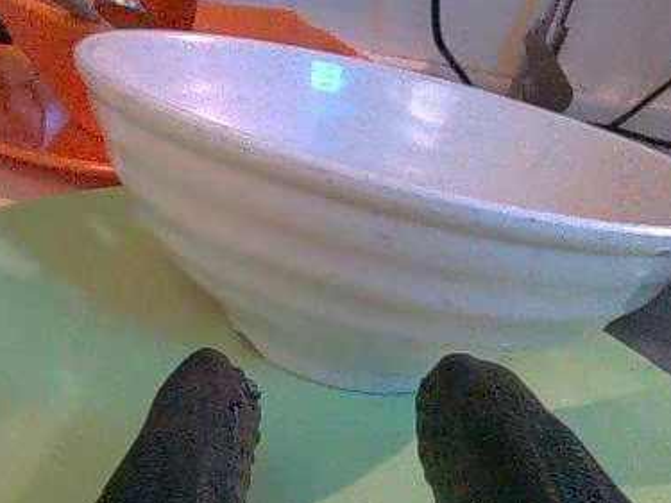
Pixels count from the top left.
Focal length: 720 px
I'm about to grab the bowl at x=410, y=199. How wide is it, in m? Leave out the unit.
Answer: 0.115
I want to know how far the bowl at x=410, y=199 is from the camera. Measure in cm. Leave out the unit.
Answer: 11.6
